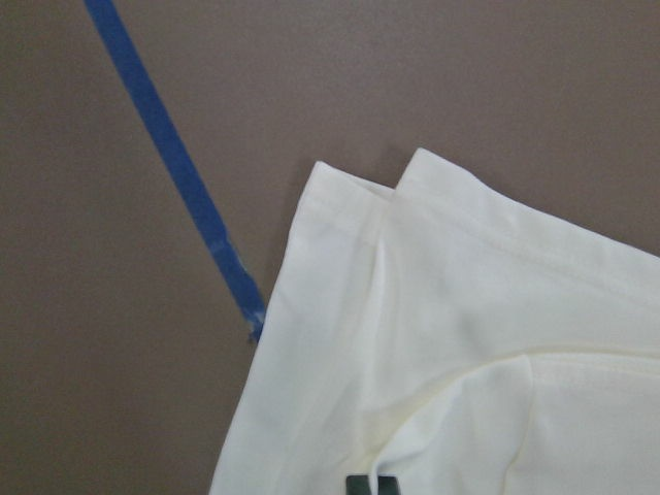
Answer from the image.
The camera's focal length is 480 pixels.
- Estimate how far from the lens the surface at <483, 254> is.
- 17.9 cm.
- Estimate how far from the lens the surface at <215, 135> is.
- 18.7 cm.
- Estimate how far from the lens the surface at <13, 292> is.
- 18.3 cm.
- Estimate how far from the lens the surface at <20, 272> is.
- 18.4 cm.
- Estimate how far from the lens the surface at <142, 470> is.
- 18.3 cm.
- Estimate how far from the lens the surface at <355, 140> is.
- 18.8 cm.
